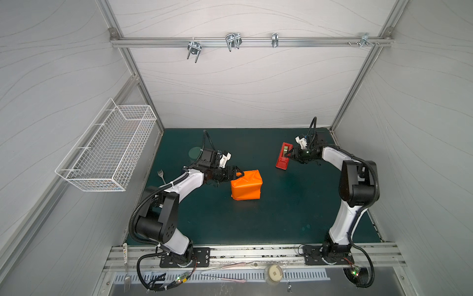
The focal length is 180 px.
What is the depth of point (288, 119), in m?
1.225
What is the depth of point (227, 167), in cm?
80.9
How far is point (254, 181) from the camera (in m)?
0.839
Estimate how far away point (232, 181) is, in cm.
81.5
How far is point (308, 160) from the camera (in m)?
0.881
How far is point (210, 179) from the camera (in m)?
0.710
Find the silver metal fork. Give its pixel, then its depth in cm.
(160, 173), 99.9 cm
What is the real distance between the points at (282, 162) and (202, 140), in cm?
47.3
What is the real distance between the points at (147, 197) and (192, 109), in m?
0.804
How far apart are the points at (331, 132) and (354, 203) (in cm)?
80.7
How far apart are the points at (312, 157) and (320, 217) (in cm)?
28.6
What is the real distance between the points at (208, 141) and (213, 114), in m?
0.377
